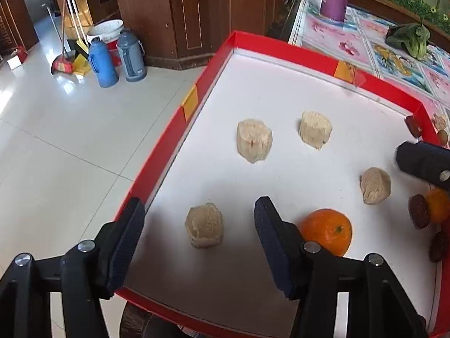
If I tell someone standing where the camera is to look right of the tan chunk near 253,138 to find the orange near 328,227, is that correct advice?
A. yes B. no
A. yes
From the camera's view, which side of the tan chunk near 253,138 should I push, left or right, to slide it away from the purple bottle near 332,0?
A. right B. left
A. right
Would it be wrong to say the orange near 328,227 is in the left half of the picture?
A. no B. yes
B. yes
